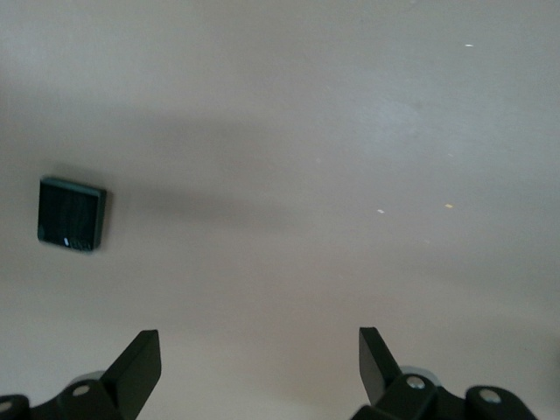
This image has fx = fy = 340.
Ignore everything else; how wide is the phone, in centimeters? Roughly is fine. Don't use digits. Eight centimetres
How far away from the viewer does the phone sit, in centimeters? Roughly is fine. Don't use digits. Forty centimetres
